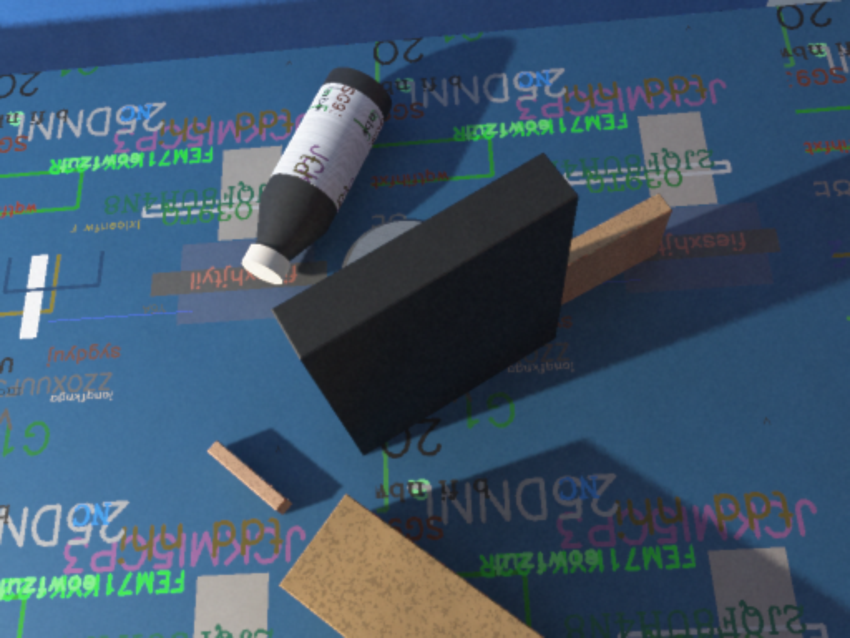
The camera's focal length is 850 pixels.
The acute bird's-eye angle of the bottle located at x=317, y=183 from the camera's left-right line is 66 degrees.
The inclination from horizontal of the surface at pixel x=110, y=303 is 0 degrees.
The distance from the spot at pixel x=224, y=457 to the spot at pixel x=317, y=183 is 18.9 centimetres.
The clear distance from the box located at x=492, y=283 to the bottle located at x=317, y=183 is 9.8 centimetres.
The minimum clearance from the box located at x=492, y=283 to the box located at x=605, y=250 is 0.5 centimetres.
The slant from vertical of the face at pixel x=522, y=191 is 90 degrees.
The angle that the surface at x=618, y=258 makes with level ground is 90 degrees.
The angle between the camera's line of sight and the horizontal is 67 degrees.
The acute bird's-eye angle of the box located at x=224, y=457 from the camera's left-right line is 39 degrees.
